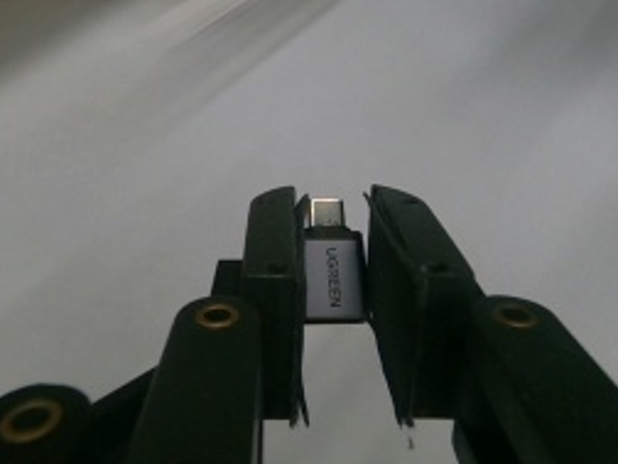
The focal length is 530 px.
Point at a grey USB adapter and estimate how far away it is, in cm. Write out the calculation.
Position in the image: (332, 254)
Opposite edges: (334, 200), (334, 322)
Size in the image = 322 - 200 = 122 px
Physical size ≈ 2.2 cm
Distance from the camera = focal length * physical size / size in the image = 530 * 2.2 / 122 = 9.6 cm
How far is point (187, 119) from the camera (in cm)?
21.2
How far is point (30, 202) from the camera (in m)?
0.187
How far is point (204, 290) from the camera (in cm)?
17.7
